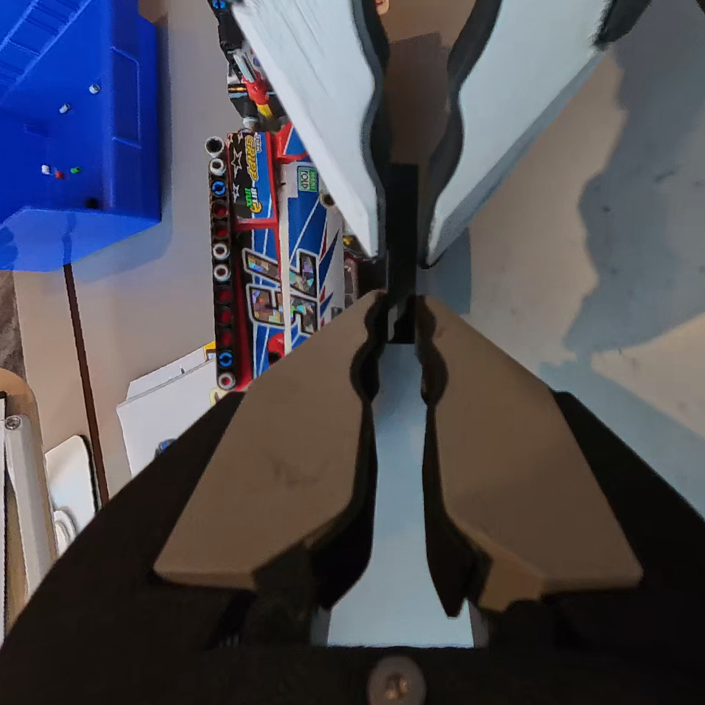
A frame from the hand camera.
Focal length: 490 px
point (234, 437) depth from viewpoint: 8.7 centimeters
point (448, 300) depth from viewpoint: 25.8 centimeters
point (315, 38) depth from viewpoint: 8.6 centimeters
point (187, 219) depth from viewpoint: 43.3 centimeters
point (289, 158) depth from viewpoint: 19.2 centimeters
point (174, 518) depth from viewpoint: 7.5 centimeters
